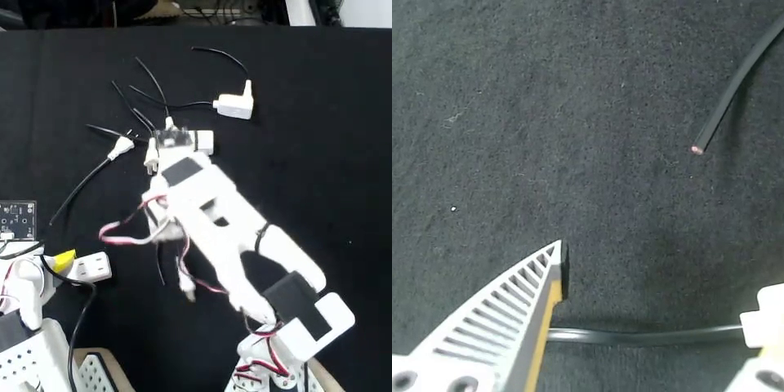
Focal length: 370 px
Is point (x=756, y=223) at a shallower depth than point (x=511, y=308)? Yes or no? No
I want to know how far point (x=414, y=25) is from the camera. 9 inches
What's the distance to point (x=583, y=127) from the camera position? 7 inches
